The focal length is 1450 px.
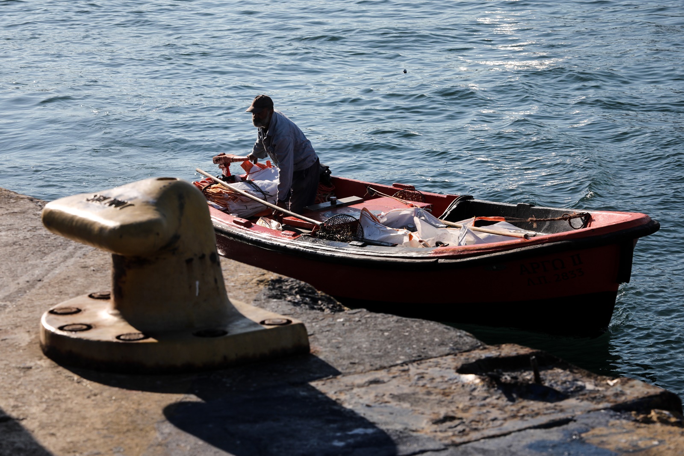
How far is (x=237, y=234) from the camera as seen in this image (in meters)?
15.3

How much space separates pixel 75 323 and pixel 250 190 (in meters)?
9.81

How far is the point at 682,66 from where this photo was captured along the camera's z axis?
107ft

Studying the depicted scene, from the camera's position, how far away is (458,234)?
541 inches

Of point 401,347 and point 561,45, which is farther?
point 561,45

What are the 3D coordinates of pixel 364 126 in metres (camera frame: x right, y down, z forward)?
(0.45, -2.01, 28.66)

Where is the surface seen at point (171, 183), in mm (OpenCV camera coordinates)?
(-823, -216, 6996)

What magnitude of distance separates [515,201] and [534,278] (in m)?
8.10

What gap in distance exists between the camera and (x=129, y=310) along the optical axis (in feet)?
23.8

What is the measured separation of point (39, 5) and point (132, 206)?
159ft

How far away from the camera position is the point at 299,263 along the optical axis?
14.4 metres

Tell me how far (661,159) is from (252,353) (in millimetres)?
16655

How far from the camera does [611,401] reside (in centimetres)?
674

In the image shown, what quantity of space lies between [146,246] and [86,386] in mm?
757

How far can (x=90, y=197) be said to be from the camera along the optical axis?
7.27m

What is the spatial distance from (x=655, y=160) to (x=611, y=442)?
56.6 ft

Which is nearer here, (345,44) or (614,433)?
(614,433)

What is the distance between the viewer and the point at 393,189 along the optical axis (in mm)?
17516

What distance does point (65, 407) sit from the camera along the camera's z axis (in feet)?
21.2

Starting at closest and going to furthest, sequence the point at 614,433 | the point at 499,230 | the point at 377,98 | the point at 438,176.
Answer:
the point at 614,433, the point at 499,230, the point at 438,176, the point at 377,98

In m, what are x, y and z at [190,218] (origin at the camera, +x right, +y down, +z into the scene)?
(-0.73, -0.05, 6.96)

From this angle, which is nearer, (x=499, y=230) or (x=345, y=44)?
(x=499, y=230)

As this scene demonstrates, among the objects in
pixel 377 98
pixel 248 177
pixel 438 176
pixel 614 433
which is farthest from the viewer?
pixel 377 98
